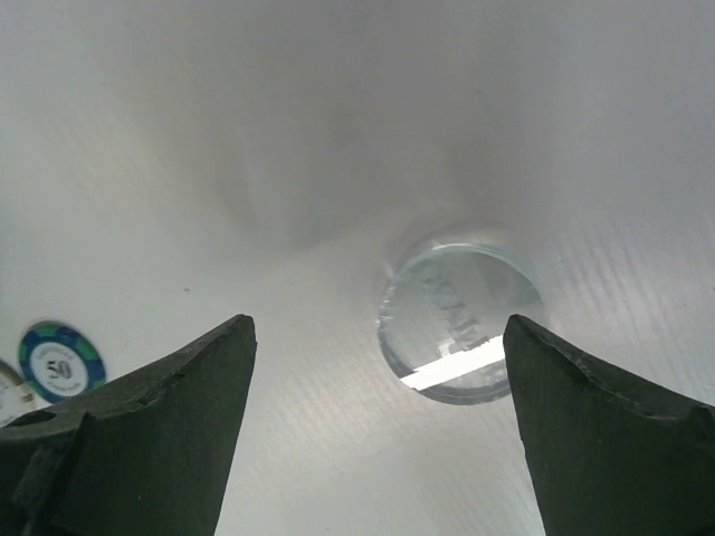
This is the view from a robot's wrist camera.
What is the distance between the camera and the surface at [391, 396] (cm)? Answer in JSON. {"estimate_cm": 18.4}
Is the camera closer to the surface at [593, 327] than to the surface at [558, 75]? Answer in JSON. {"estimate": false}
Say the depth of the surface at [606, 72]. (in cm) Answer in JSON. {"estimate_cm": 13.4}
